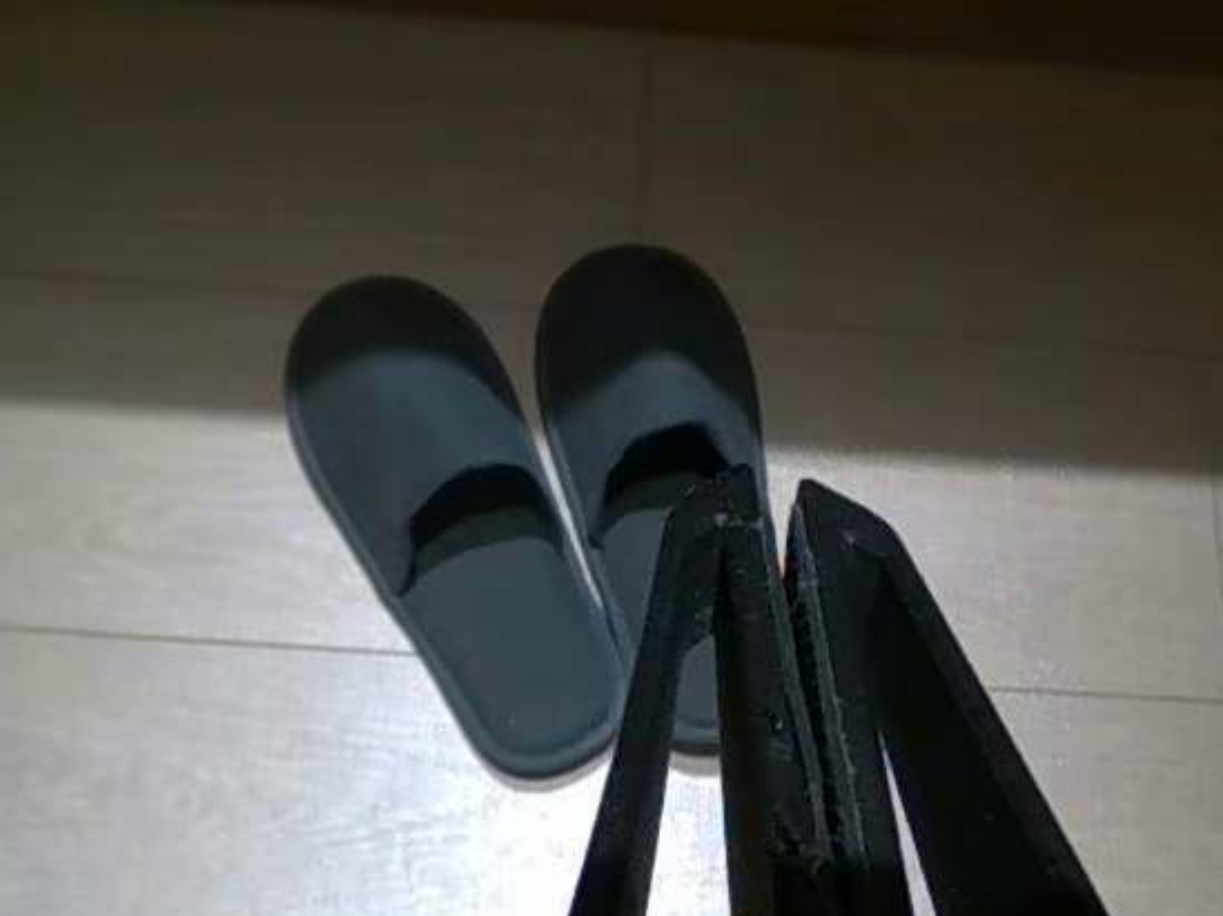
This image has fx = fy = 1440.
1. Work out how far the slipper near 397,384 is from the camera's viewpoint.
68.5 cm
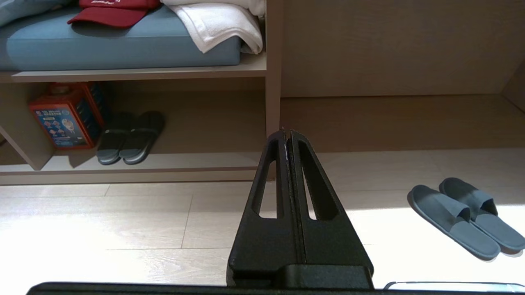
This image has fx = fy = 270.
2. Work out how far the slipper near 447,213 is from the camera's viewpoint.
79.4 cm
